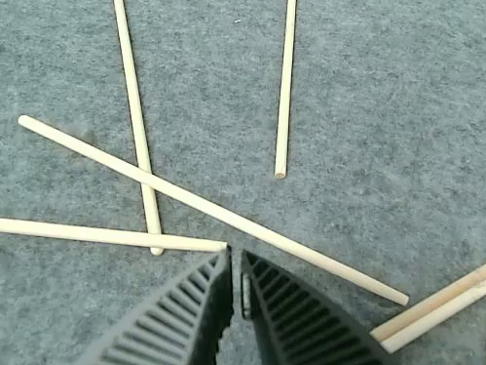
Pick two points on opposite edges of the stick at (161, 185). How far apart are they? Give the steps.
Physical size ≈ 20.2 cm
Edges: (18, 118), (406, 301)
Apparent size = √((406 − 18)² + (301 − 118)²) = 429 px
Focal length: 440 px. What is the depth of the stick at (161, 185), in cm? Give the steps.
Depth = focal length × physical size ÷ apparent size = 440 × 20.2 ÷ 429 = 20.7 cm
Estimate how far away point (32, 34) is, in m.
0.248
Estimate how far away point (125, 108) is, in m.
0.228
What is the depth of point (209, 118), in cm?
23.2
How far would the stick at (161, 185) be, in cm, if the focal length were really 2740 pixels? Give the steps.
Depth = focal length × physical size ÷ apparent size = 2740 × 20.2 ÷ 429 = 129.0 cm
